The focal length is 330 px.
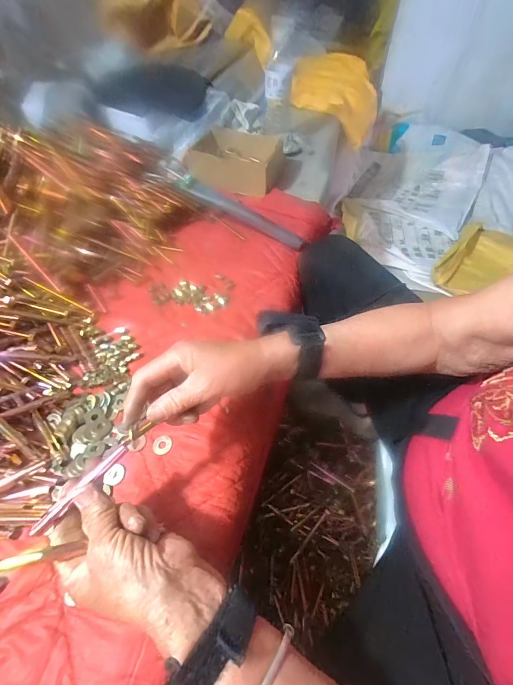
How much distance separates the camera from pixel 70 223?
21.98 inches

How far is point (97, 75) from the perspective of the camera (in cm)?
126.3

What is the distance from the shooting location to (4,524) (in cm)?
32.5

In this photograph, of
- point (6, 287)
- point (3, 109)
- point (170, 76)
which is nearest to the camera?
point (6, 287)

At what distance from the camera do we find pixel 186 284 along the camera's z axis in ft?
1.758

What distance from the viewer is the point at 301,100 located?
38.80 inches

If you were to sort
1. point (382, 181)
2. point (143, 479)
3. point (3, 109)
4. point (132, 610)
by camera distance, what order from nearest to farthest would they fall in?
1. point (132, 610)
2. point (143, 479)
3. point (3, 109)
4. point (382, 181)

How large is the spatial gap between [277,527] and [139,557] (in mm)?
449

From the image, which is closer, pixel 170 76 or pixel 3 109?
pixel 170 76

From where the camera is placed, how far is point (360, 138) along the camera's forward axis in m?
1.088

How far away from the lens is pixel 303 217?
0.647 meters

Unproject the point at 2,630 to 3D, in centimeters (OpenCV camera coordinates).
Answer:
(-21.8, 24.7, 29.1)

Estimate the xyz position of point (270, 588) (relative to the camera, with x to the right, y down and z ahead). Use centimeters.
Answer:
(2.5, 44.5, 60.3)

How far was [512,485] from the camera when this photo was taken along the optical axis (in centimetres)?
23.3

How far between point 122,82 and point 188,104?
0.151 m

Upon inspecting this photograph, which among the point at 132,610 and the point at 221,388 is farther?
the point at 221,388

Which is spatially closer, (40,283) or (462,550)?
(462,550)

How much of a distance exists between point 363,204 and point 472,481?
1.342 m

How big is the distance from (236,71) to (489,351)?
1.083 metres

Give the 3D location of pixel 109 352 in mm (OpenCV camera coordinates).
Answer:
(-205, 13, 460)

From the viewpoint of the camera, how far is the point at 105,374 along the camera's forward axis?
0.436 m

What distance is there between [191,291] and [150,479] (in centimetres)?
28.6

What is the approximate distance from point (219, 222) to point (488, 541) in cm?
60.7
